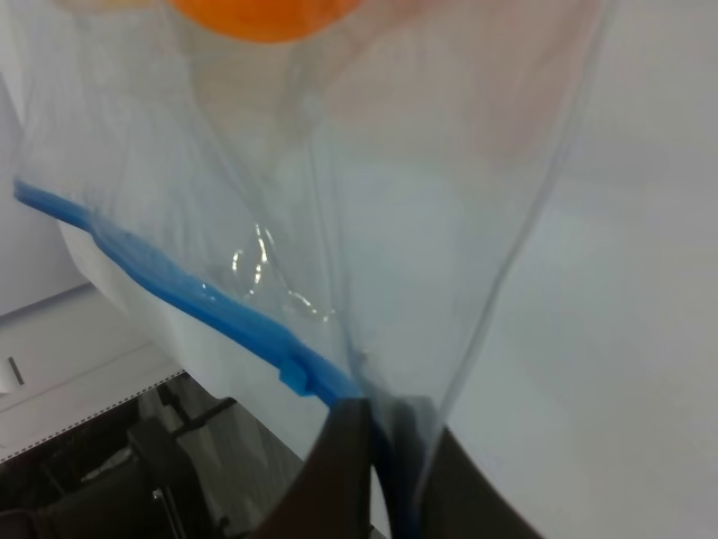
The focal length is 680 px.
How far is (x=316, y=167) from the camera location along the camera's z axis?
0.279m

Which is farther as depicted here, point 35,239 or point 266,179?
point 35,239

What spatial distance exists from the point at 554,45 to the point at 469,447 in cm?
16.7

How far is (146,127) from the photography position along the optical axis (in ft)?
1.367

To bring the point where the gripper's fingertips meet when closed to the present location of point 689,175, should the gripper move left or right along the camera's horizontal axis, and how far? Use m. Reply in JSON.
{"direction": "right", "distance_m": 0.071}

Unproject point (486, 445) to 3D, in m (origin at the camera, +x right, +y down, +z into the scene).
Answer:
(0.048, 0.068, 0.267)

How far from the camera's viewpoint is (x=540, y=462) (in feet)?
0.802

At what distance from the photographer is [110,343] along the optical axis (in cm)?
138.5

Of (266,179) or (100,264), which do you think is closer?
(266,179)

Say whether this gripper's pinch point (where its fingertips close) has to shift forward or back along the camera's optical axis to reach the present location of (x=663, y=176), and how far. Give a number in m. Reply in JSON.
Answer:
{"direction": "forward", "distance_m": 0.040}

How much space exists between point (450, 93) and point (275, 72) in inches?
3.89

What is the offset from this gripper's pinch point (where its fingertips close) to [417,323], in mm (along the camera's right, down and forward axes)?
(19, -9, 146)

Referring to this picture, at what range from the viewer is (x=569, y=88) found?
0.170 m

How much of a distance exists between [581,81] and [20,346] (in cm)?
132.5

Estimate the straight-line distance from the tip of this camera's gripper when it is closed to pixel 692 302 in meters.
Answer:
0.094

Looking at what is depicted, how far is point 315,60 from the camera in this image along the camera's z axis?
25.0 centimetres

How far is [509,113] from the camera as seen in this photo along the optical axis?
18.9cm

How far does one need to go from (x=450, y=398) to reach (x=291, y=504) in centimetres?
18.9

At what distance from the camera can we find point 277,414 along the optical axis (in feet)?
1.462

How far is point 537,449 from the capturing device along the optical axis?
0.794 ft

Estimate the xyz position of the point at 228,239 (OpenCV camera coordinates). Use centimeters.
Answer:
(-7.2, -1.7, 37.1)

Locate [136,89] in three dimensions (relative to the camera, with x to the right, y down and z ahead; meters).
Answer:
(-0.133, -0.107, 0.408)

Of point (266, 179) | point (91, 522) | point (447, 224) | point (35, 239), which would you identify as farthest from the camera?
point (35, 239)

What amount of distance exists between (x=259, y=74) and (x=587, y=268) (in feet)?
0.538

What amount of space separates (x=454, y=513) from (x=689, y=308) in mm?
113

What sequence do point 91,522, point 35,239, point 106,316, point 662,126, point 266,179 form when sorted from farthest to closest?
point 106,316
point 35,239
point 91,522
point 266,179
point 662,126

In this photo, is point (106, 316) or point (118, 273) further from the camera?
point (106, 316)
